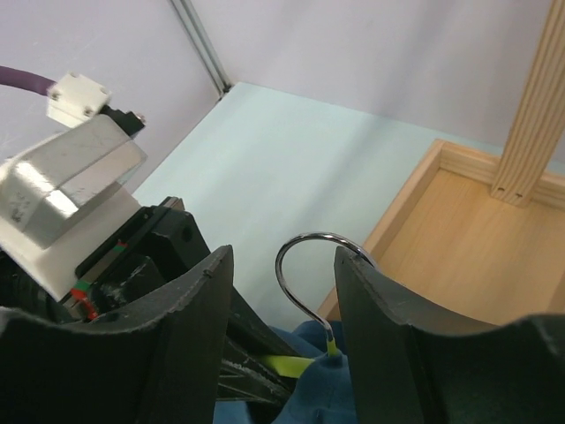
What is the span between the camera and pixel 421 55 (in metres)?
0.486

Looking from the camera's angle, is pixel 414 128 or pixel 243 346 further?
pixel 414 128

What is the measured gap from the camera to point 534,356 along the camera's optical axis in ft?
0.113

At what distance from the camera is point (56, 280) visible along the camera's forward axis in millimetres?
137

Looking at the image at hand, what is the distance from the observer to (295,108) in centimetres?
71.4

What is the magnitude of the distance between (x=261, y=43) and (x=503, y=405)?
0.727 metres

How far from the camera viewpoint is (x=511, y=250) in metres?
0.438

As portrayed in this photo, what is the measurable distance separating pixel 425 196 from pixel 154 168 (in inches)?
23.32

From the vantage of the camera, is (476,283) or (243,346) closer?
(243,346)

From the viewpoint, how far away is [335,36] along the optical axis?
552 millimetres

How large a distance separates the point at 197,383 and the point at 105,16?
2.380ft

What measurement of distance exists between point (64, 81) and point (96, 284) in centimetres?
8.1

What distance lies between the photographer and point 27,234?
12.8 centimetres

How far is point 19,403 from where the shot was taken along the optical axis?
1.42 inches

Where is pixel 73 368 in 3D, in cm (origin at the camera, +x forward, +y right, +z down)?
(4.4, -2.8, 2.0)

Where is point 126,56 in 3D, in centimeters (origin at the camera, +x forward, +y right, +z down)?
(66.8, -31.2, -30.7)

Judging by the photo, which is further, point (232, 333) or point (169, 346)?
point (232, 333)
